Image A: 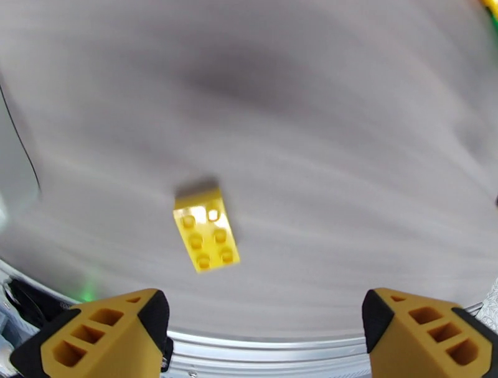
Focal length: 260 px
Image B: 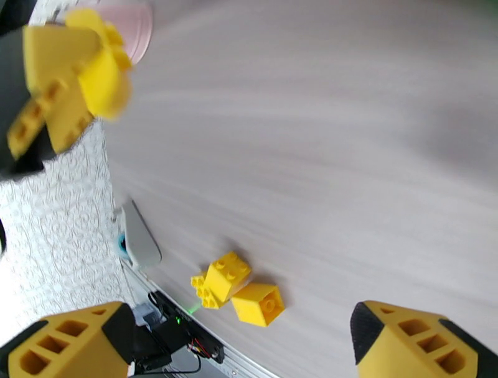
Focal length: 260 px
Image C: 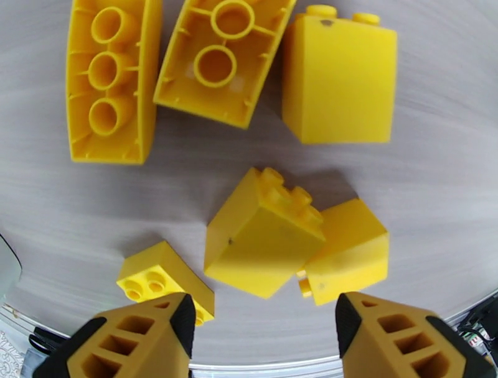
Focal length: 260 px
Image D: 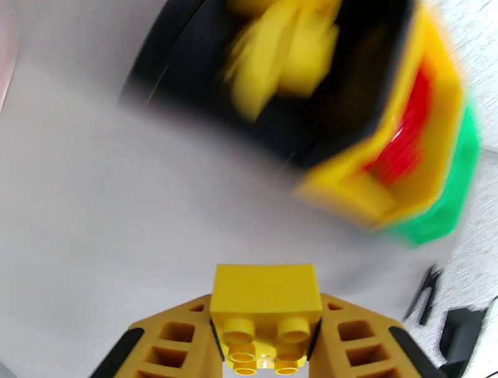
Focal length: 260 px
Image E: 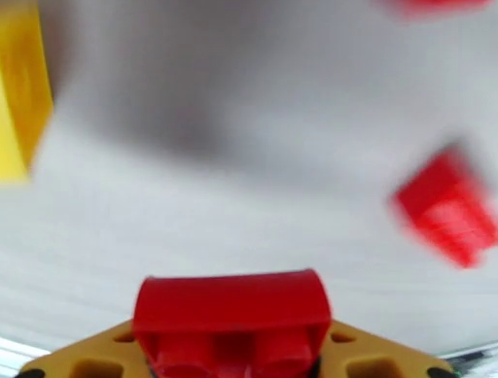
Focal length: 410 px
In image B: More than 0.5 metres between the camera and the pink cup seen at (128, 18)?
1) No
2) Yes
1
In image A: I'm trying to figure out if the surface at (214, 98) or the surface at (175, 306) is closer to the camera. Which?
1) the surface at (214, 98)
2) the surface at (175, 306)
1
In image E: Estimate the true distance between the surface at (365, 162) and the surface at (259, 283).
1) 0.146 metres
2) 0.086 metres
2
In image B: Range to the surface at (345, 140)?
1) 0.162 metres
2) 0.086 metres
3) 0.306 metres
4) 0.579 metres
1
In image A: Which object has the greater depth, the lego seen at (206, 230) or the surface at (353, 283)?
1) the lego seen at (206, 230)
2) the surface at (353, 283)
2
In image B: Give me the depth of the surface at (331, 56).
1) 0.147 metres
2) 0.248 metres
1
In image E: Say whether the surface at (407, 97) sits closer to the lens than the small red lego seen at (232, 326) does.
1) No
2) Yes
1
